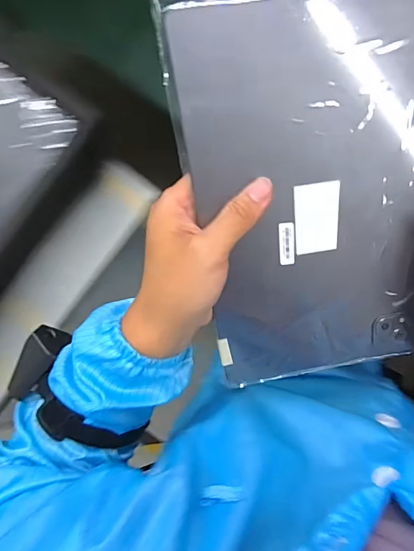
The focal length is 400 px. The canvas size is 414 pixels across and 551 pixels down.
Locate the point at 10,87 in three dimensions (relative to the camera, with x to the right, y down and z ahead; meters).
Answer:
(-0.215, -0.205, 0.499)

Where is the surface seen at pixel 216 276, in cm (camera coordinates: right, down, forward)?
(0.7, 0.2, 26.1)

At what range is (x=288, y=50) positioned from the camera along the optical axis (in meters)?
0.26

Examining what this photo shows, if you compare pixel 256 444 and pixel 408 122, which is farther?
pixel 256 444

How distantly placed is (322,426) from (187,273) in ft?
0.67

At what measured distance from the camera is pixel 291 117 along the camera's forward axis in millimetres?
273

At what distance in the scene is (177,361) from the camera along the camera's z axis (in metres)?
0.33

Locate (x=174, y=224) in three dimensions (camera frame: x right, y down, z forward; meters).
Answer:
(-0.020, -0.032, 0.274)

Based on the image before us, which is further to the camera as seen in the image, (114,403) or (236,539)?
(114,403)

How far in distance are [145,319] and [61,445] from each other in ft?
0.45

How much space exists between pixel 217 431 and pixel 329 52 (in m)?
0.28

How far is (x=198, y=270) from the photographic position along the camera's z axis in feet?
0.84

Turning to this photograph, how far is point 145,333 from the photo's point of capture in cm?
28.2

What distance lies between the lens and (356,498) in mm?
247

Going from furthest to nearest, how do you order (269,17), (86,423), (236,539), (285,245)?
1. (86,423)
2. (285,245)
3. (269,17)
4. (236,539)

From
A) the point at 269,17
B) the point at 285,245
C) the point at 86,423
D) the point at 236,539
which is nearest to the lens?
the point at 236,539

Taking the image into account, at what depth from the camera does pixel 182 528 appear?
199 millimetres

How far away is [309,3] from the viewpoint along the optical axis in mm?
247

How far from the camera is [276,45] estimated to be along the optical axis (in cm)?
25.6

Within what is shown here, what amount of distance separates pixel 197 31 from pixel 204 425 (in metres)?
0.28

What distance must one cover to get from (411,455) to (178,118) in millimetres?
325

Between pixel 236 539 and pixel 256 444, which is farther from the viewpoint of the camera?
pixel 256 444

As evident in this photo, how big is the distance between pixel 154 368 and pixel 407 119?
0.811 feet
